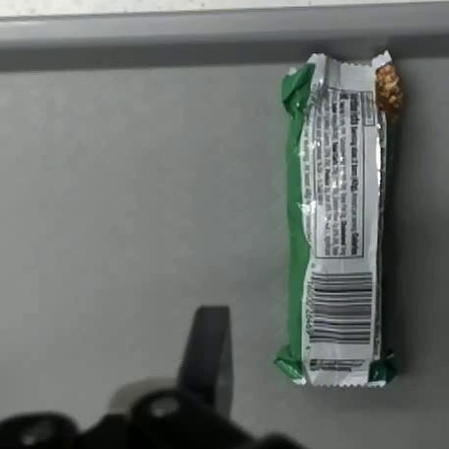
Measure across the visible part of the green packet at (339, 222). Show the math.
True span ~ 13.2 cm
Opposite edges: (335, 385), (343, 62)
Span in pixels = sqrt((343 - 335)**2 + (385 - 62)**2) = 323 px
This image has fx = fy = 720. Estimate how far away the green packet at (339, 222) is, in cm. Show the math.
Depth = focal length * true span / span in pixels = 720 * 13.2 / 323 = 29.4 cm
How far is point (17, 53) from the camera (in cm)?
28.3
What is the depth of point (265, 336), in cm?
31.8
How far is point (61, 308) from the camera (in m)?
0.318
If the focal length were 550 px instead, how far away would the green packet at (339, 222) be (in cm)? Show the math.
Depth = focal length * true span / span in pixels = 550 * 13.2 / 323 = 22.5 cm
